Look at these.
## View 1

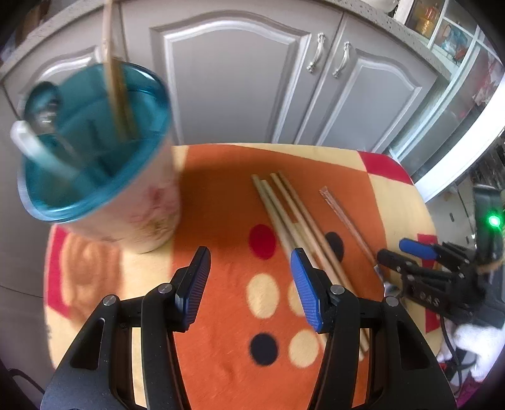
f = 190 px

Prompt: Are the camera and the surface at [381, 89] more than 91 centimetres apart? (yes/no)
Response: No

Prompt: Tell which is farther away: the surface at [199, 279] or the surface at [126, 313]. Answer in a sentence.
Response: Depth comparison of the surface at [199, 279] and the surface at [126, 313]: the farther is the surface at [199, 279].

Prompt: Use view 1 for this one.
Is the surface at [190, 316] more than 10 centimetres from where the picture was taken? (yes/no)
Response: No

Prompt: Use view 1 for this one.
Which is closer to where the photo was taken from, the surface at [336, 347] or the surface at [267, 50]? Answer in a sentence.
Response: Looking at the surface at [336, 347] and the surface at [267, 50], the camera sits closer to the surface at [336, 347].

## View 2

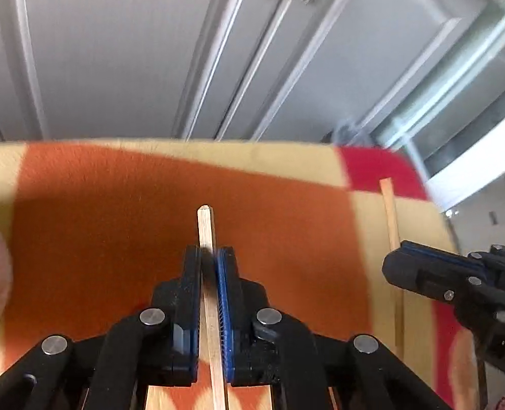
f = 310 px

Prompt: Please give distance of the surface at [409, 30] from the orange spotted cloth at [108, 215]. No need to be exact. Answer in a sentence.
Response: The distance from the surface at [409, 30] to the orange spotted cloth at [108, 215] is 58 centimetres.

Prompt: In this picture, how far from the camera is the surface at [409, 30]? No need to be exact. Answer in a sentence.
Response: Seen from the camera, the surface at [409, 30] lies at a depth of 47 centimetres.

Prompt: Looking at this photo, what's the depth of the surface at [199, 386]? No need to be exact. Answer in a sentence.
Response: From where the picture was taken, the surface at [199, 386] is about 16 centimetres away.

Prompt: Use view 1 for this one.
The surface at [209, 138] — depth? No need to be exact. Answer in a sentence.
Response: The surface at [209, 138] is at a depth of 53 centimetres.

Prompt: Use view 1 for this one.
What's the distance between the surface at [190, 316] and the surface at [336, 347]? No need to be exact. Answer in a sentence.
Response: A string stretched from the surface at [190, 316] to the surface at [336, 347] would measure 6 centimetres.

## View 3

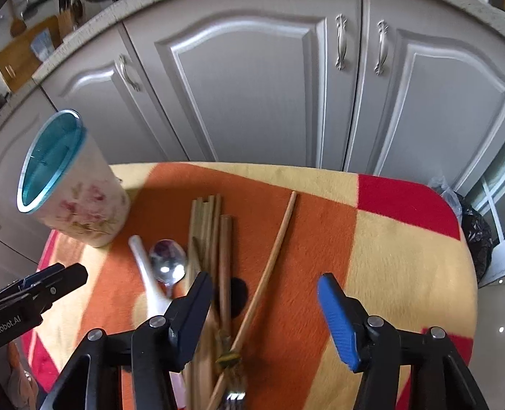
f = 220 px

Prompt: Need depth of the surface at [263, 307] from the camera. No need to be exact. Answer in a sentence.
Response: The distance from the camera to the surface at [263, 307] is 17 centimetres.

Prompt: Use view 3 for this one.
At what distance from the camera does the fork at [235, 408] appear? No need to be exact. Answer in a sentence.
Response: The fork at [235, 408] sits 12 centimetres from the camera.

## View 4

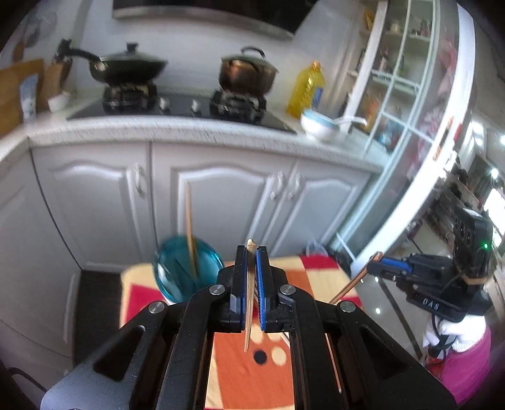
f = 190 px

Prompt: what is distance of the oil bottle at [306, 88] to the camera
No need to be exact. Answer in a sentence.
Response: The oil bottle at [306, 88] sits 84 centimetres from the camera.

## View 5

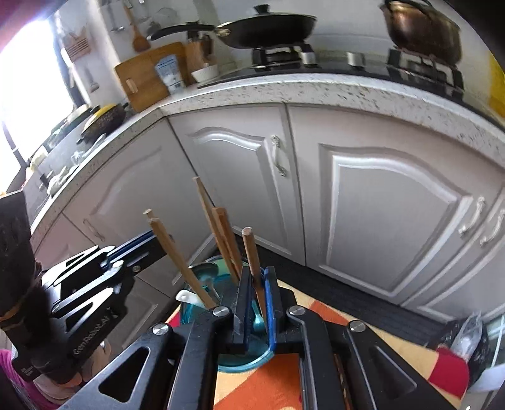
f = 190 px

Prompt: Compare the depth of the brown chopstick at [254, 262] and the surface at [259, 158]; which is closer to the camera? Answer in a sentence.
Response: Comparing the brown chopstick at [254, 262] and the surface at [259, 158], the smaller distance from the camera belongs to the brown chopstick at [254, 262].

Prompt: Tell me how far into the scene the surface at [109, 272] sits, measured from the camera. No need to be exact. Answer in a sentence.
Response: The distance between the lens and the surface at [109, 272] is 10 centimetres.

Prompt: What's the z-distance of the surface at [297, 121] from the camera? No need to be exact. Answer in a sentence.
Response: The camera sees the surface at [297, 121] at a depth of 32 centimetres.

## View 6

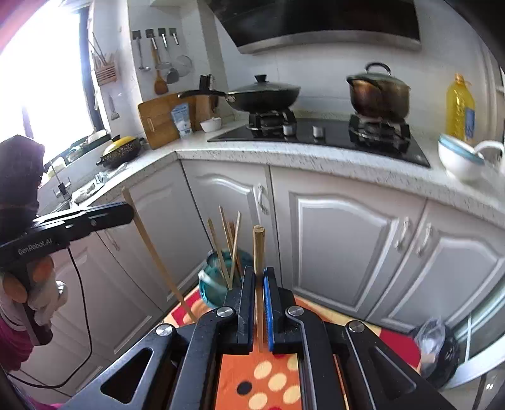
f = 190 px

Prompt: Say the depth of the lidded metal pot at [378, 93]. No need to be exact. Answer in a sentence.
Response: From the lens, the lidded metal pot at [378, 93] is about 38 centimetres away.

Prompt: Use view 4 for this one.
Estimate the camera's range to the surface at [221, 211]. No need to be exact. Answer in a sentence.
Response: The depth of the surface at [221, 211] is 67 centimetres.

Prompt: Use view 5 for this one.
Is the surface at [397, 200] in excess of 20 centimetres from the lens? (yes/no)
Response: Yes

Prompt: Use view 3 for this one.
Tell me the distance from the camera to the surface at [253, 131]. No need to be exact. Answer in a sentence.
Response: The distance between the lens and the surface at [253, 131] is 51 centimetres.

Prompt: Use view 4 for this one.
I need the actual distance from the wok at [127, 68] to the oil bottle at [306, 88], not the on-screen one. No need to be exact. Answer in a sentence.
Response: The vector from the wok at [127, 68] to the oil bottle at [306, 88] has a length of 83 centimetres.

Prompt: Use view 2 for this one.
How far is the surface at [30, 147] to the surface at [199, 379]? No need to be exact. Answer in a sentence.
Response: Taking depth into account, the surface at [30, 147] and the surface at [199, 379] are 19 centimetres apart.

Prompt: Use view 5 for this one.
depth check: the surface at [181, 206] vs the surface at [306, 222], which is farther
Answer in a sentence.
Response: Looking at the surface at [181, 206] and the surface at [306, 222], the one further back is the surface at [181, 206].

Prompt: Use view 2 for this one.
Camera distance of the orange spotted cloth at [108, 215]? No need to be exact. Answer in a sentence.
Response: The camera is separated from the orange spotted cloth at [108, 215] by 18 centimetres.

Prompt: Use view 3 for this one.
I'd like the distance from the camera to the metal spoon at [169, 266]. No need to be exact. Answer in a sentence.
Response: The range from the camera to the metal spoon at [169, 266] is 19 centimetres.

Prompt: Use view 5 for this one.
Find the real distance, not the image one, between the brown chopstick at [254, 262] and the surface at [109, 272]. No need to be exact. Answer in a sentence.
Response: distance from the brown chopstick at [254, 262] to the surface at [109, 272] is roughly 10 centimetres

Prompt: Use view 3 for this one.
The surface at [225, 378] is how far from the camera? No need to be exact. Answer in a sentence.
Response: The surface at [225, 378] lies at roughly 13 centimetres from the camera.

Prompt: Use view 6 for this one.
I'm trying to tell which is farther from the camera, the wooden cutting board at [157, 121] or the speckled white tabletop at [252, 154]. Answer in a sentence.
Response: Of the pair the wooden cutting board at [157, 121] and the speckled white tabletop at [252, 154], the one farther out is the wooden cutting board.

